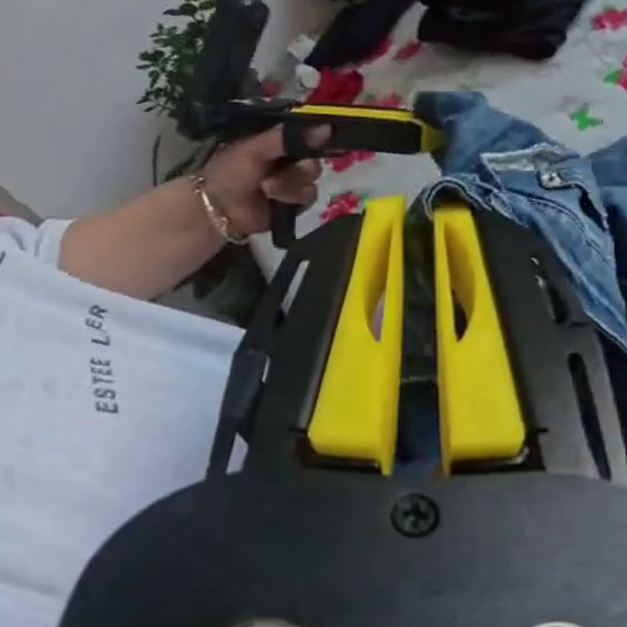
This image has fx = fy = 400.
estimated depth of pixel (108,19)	37.0 inches
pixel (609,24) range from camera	14.6 inches
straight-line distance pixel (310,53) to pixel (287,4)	10.7 inches
